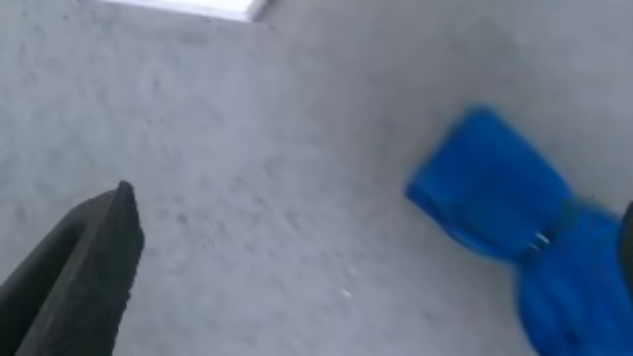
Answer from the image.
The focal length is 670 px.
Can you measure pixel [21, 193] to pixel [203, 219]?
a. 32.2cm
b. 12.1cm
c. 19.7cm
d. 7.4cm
b. 12.1cm
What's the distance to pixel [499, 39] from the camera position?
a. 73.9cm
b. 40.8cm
b. 40.8cm
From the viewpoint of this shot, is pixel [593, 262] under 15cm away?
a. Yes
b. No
b. No
